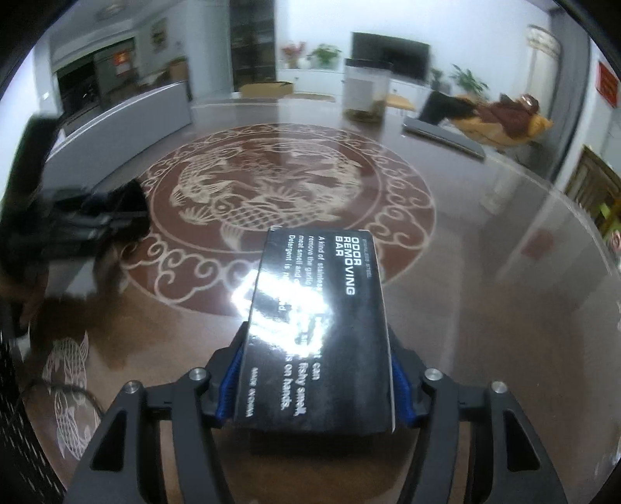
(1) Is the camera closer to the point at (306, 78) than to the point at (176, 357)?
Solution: No
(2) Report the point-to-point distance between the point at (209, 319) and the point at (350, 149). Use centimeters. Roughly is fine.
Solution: Approx. 26 cm
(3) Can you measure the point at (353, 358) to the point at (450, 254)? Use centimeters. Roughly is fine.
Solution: Approx. 13 cm
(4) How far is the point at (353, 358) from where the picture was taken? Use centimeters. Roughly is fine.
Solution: Approx. 9 cm
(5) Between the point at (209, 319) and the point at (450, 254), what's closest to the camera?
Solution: The point at (209, 319)
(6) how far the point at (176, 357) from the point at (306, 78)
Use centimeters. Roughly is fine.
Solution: Approx. 329 cm
